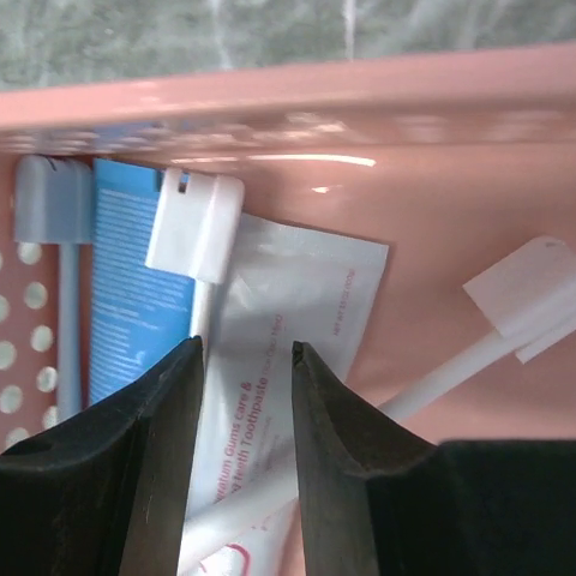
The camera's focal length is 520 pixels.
Is the tool tip left of the pink basket @ [448, 155]? True or false? True
Is the separation between the blue toothpaste @ [141, 315] and the tool tip below 80 mm? True or false? True
In the approach direction, what's the distance between the fingertips and the pink basket @ [448, 155]? Reply in plain English. In the gripper's forward direction, the gap from the tips to the pink basket @ [448, 155] measures 32 mm.
